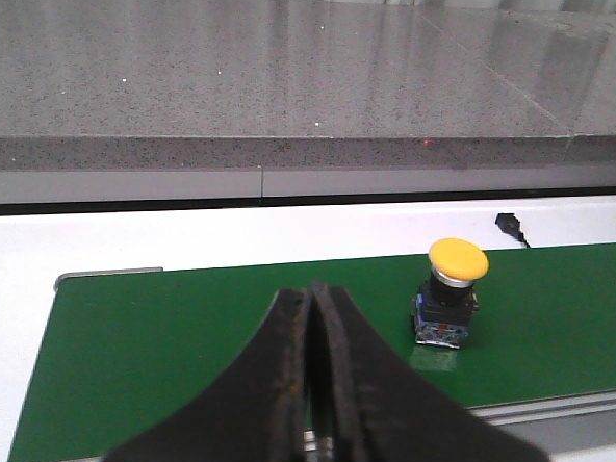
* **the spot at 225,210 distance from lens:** 0.604 m
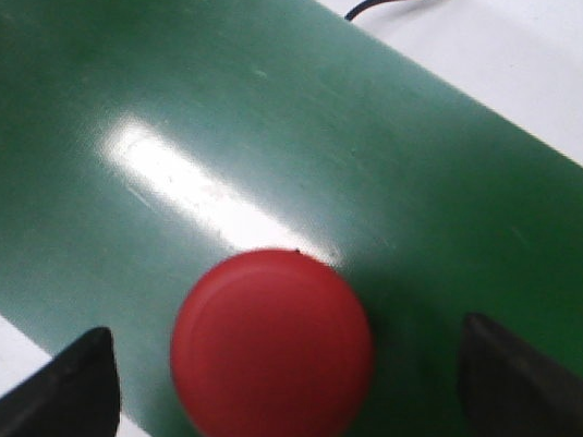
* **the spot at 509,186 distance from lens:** 0.171 m
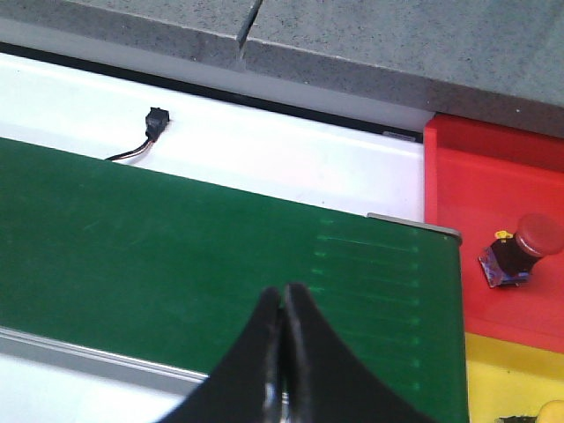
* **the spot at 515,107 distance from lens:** 0.438 m
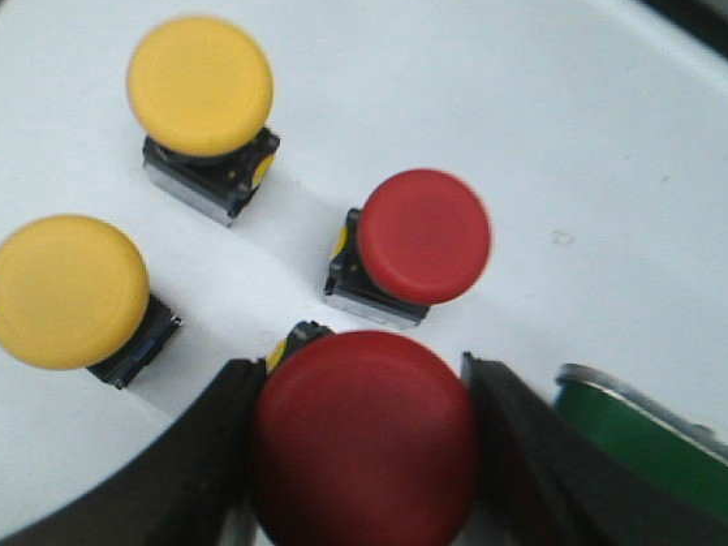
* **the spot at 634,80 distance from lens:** 0.289 m
